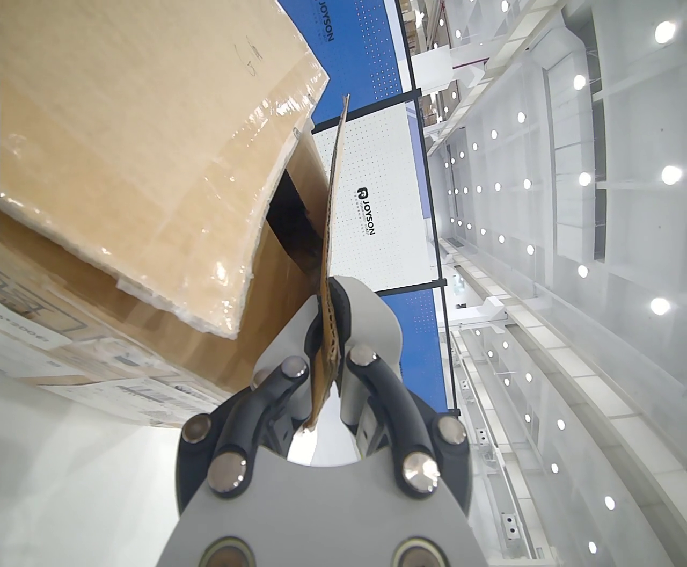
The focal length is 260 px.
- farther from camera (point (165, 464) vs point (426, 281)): point (426, 281)
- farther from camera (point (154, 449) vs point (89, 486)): point (154, 449)
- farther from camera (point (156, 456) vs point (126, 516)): point (156, 456)
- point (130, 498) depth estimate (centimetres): 20.4
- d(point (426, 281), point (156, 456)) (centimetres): 237.3
